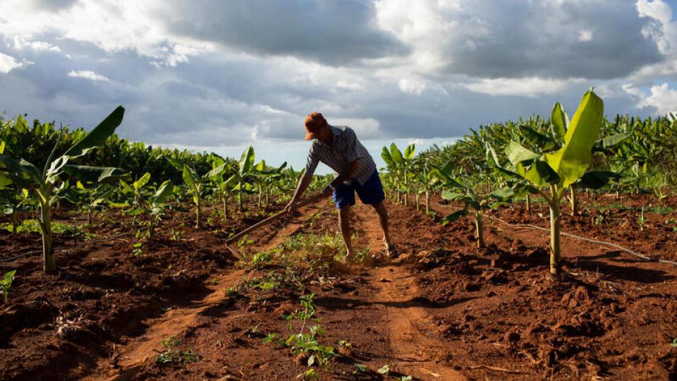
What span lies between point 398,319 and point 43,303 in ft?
9.78

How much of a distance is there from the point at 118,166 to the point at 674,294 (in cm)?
1421

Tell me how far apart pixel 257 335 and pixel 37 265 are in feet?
11.2

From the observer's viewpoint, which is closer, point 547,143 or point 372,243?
point 547,143

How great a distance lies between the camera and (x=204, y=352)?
3076 mm

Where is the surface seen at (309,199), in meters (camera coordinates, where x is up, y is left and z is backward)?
(-0.11, 0.37, -5.82)

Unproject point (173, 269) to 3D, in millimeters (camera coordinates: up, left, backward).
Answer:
(-987, 2049, -5629)

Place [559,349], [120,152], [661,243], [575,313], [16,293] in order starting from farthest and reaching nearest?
[120,152]
[661,243]
[16,293]
[575,313]
[559,349]

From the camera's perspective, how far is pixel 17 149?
24.1 feet

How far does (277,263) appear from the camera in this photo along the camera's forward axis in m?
5.76

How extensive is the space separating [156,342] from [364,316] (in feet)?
5.47

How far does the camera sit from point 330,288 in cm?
465

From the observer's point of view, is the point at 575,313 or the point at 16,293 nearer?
the point at 575,313

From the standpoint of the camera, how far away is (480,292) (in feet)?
14.0

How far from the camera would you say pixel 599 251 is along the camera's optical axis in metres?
5.06

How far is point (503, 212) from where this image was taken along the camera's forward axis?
923 centimetres

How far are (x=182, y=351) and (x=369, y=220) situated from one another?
788 centimetres

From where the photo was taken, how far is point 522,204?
1016 cm

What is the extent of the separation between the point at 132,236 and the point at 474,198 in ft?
18.2

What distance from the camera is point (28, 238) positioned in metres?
6.78

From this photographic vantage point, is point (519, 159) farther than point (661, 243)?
No

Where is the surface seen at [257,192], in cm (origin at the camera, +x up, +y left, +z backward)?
(-10, 315, -1752)

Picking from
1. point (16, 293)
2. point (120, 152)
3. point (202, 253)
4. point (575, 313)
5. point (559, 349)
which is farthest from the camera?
point (120, 152)
